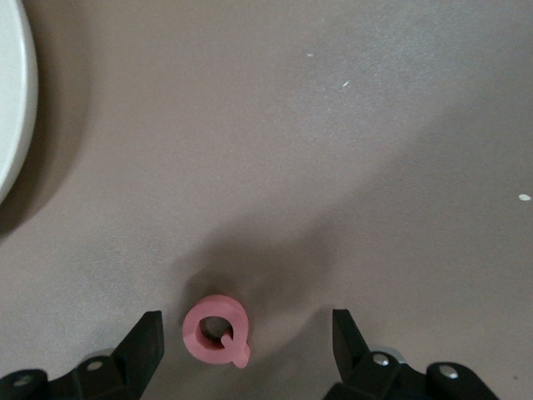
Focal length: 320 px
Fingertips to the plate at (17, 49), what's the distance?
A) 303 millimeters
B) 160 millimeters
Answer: B
